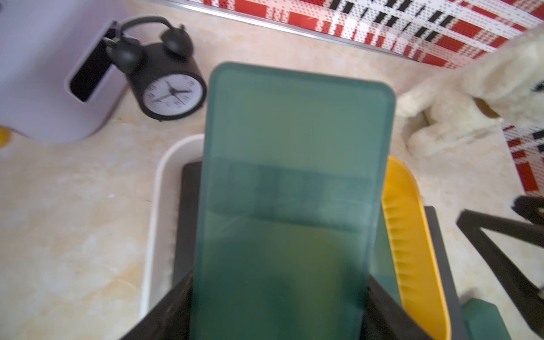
The camera sees the spot at [292, 169] at a depth of 0.068 metres.
Straight-line distance, the spot at [122, 121] to the spot at [470, 216]: 0.408 metres.
Depth-wise, of the spot at [65, 210] and the spot at [470, 216], the nearer is the spot at [470, 216].
The spot at [96, 147] lies at a distance from the spot at [143, 226] of about 0.117 metres.
Relative to the camera, the spot at [143, 226] sits at a depth of 0.240 metres.
In this image, the depth of the spot at [96, 147] is roughly 0.251 metres.
The spot at [122, 121] sits 0.267 metres from the camera.
The distance from the camera to the spot at [164, 110] is 0.260 metres.
